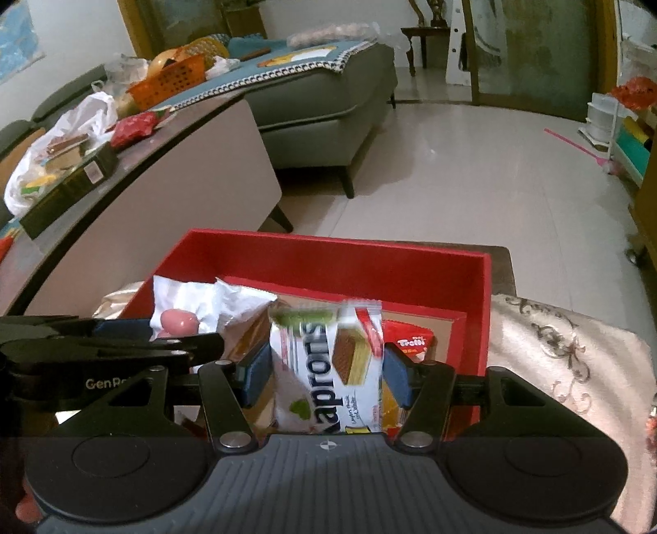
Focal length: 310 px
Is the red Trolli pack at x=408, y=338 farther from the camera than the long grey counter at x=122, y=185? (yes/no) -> no
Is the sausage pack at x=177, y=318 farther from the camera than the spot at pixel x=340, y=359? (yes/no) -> yes
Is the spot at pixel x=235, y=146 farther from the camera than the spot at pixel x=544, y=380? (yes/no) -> yes
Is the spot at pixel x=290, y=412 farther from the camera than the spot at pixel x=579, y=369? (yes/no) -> no
